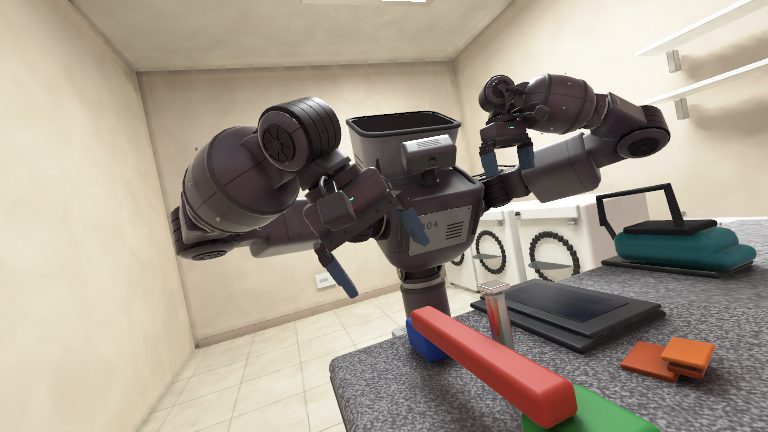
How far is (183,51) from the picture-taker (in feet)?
9.882

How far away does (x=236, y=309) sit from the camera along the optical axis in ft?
11.192

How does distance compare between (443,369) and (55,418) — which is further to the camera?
(55,418)

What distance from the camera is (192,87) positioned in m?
3.349

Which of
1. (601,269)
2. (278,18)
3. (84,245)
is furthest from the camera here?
(278,18)

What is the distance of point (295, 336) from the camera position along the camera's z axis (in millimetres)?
3076

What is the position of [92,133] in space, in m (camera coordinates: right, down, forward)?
(-2.053, -0.581, 2.152)

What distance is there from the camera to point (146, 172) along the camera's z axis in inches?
115.85

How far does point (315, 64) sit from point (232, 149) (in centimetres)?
391.5

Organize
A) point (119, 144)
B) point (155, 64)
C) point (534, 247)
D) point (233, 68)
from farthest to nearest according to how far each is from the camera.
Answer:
1. point (233, 68)
2. point (155, 64)
3. point (119, 144)
4. point (534, 247)

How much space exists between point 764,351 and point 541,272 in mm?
2156

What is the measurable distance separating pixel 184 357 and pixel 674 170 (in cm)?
442.6

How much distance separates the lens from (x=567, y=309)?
504mm

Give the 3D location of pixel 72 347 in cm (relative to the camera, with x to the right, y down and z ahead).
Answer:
(-159.9, 67.5, 156.9)

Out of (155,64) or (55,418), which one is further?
(155,64)

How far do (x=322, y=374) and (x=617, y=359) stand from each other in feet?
7.220

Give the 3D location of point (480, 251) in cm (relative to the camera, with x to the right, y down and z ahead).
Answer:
(96.3, 35.4, 305.1)

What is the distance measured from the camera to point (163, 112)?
10.681 ft

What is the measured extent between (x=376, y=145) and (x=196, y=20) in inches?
109.53

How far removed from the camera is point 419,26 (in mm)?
3375

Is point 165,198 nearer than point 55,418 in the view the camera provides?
No

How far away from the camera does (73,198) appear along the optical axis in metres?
1.811

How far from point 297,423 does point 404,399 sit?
171.3 centimetres
